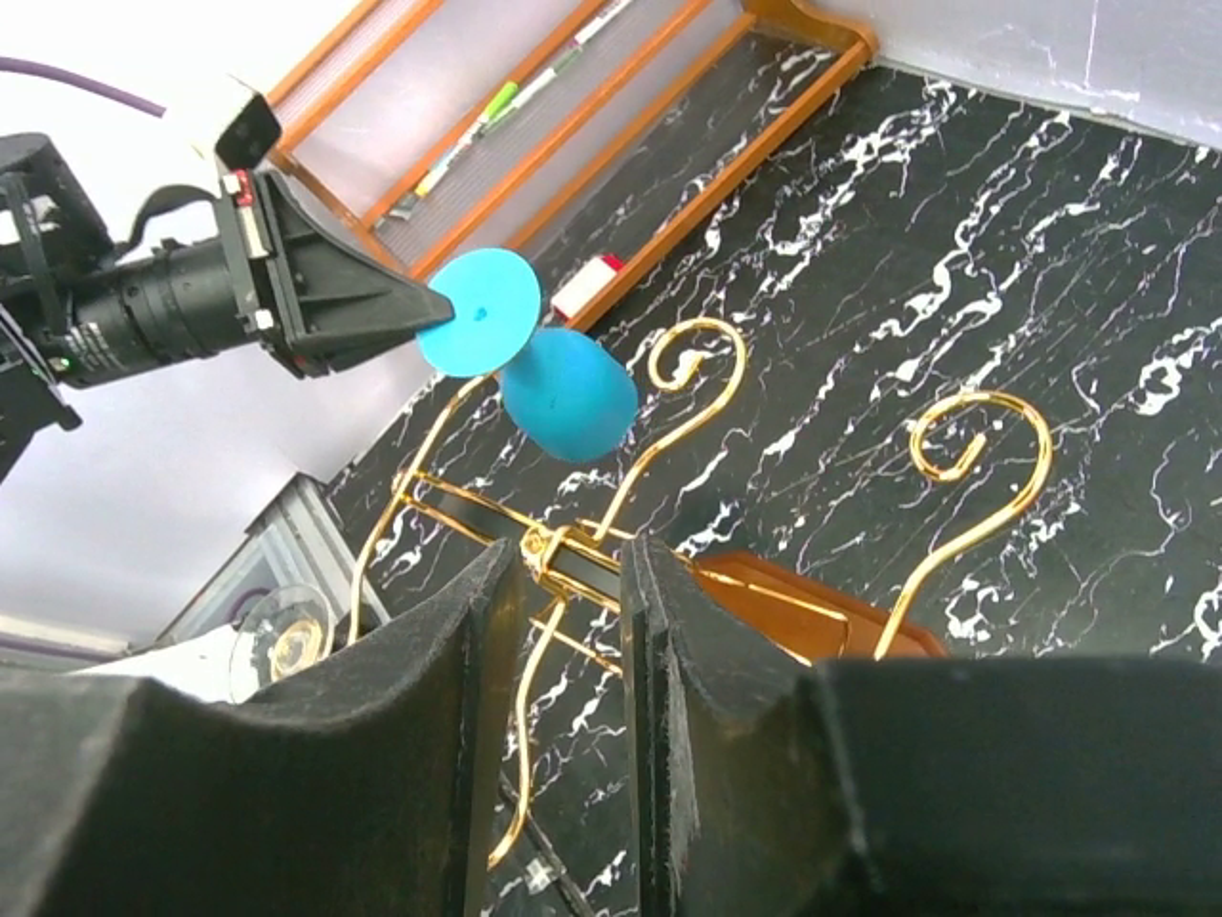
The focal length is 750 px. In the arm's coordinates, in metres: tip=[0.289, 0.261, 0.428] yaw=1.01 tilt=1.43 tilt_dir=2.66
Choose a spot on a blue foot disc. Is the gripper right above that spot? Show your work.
Blue foot disc: at (493, 291)
Spot straight below the gripper: (901, 782)
Gap right in the image ~ -0.124 m
Gap up in the image ~ 0.228 m
Image right, in the arm's axes = (cos(yaw), sin(yaw)) = (cos(1.01), sin(1.01)) = (0.532, 0.847)
Image up, in the arm's axes = (-sin(yaw), cos(yaw)) = (-0.847, 0.532)
Move = gap right * image right + gap up * image up = -0.124 * (0.532, 0.847) + 0.228 * (-0.847, 0.532) = (-0.259, 0.016) m
Goal = tip + move = (0.289, 0.261) + (-0.259, 0.016) = (0.030, 0.277) m
Length of the move = sqrt((-0.259)**2 + 0.016**2) = 0.259 m
Lined up (within 0.02 m)? 0.259 >= 0.02, so no
